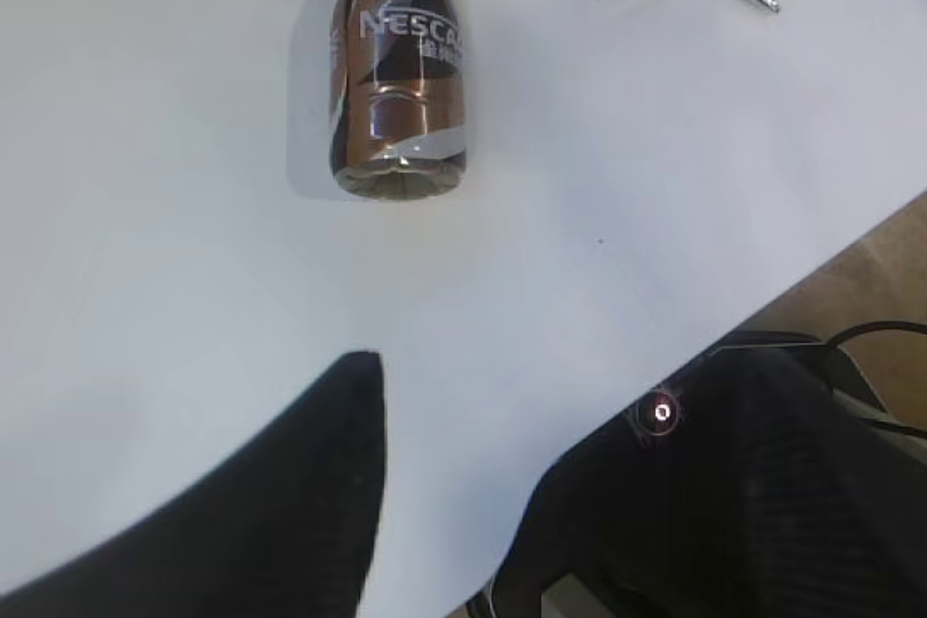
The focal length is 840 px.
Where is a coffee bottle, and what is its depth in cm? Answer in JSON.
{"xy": [396, 46], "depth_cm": 34.8}
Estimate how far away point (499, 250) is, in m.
0.39
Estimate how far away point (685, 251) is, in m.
0.41
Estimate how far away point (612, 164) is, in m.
0.41
